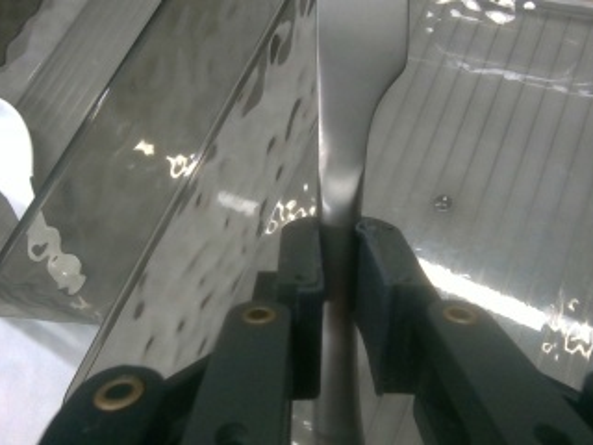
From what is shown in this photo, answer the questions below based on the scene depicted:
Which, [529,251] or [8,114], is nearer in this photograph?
[529,251]

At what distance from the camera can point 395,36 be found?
3.48 inches

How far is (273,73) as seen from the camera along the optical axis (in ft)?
0.757

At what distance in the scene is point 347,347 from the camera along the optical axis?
0.314ft

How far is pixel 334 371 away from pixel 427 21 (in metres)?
0.202

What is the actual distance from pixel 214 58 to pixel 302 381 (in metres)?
0.169

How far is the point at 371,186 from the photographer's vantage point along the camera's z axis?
0.197 m

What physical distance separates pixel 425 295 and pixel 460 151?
14.0 cm

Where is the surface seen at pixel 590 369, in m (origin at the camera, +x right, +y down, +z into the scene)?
(0.115, 0.058, 0.154)

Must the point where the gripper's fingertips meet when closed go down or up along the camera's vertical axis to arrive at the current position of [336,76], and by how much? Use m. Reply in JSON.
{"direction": "up", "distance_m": 0.042}

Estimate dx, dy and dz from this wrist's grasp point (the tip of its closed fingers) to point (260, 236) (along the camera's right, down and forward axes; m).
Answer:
(-0.028, -0.002, 0.091)

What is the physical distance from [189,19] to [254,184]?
81 mm

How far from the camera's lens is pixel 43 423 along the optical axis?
0.646 feet

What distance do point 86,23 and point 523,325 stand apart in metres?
0.317

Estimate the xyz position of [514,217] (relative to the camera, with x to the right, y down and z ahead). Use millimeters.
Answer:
(98, -2, 179)

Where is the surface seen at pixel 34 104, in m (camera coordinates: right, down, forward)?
(-0.170, -0.076, 0.261)

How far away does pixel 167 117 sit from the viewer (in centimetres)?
18.3

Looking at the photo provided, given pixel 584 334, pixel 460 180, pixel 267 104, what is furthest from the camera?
pixel 267 104

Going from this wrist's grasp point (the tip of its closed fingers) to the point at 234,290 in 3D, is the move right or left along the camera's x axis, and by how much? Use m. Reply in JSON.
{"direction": "left", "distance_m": 0.040}

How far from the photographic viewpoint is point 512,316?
16.6 centimetres

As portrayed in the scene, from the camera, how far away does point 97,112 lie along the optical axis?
149 mm

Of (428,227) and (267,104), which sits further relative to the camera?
(267,104)

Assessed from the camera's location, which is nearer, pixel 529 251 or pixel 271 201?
pixel 529 251

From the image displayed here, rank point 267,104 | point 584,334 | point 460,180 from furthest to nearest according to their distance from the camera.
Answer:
point 267,104, point 460,180, point 584,334

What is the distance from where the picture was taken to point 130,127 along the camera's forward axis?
0.166m

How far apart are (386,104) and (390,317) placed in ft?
0.524

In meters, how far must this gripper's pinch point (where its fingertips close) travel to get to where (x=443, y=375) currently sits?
0.055
